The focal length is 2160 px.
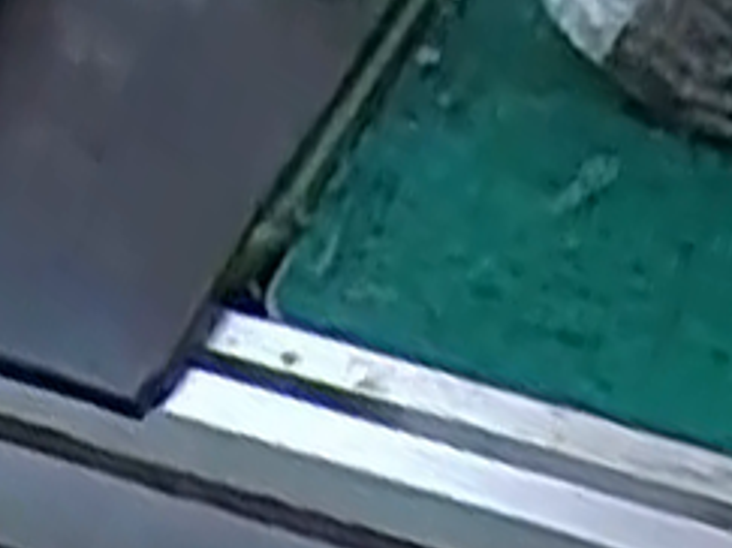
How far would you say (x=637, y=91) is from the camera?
56.8 cm

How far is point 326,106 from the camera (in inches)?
21.80

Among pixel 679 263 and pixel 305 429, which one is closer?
pixel 305 429

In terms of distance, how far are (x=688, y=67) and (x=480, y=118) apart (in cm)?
5.5

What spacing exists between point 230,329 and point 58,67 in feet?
0.367

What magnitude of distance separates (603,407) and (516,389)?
0.066 feet

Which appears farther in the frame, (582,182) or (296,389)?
(582,182)

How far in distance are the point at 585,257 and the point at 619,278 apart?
0.011m

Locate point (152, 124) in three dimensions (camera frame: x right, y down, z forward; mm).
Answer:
(-54, -37, 540)

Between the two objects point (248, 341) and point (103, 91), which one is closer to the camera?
point (248, 341)

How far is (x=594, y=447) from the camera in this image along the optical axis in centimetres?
46.5

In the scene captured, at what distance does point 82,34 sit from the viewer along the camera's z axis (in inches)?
22.12

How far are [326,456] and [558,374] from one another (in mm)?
59

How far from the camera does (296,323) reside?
19.04 inches

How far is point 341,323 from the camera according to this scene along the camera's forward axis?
0.485m

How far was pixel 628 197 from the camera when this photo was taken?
54.0 centimetres

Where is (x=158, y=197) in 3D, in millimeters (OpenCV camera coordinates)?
(-50, -18, 514)

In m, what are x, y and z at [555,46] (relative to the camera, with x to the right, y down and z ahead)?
(0.052, -0.062, 0.589)

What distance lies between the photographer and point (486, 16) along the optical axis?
600 millimetres

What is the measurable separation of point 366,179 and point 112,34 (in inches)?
3.13

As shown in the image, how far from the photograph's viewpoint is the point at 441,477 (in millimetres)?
453
